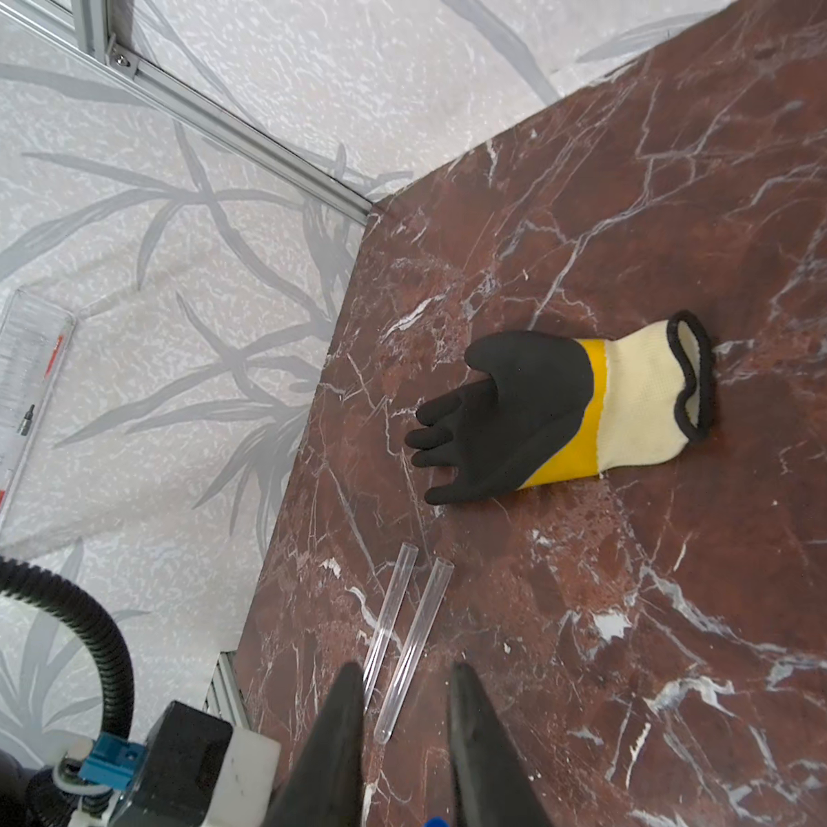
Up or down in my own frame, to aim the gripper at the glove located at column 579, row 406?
down
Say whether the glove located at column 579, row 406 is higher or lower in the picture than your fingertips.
higher
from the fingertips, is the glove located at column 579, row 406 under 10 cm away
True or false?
false
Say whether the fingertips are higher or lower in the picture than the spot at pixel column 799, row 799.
higher
